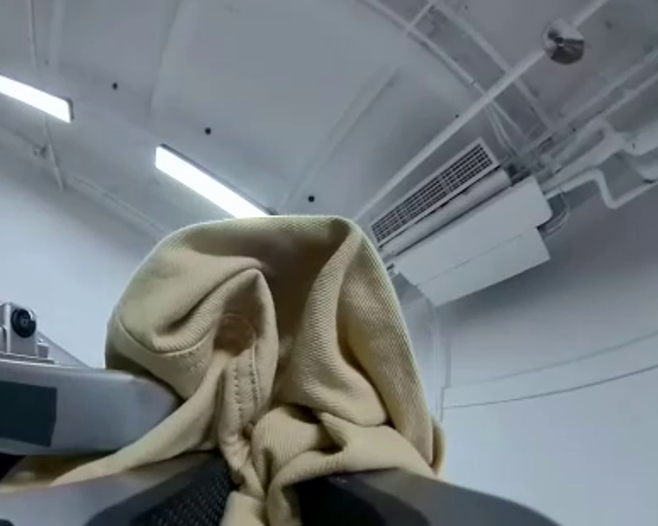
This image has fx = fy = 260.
Seen from the camera, of the surface at [411, 197] and the surface at [141, 145] the further one is the surface at [141, 145].
In camera coordinates, the surface at [131, 153] has a depth of 2.07 m.
The z-distance from the camera to the surface at [85, 253] is 2.06 m.
The distance separating the surface at [141, 145] and the surface at [85, 253] is roughly 1.35 m.
The photo places the surface at [38, 221] at a depth of 1.85 m.
The distance from the surface at [131, 153] to the surface at [63, 173] is 1.16 m.
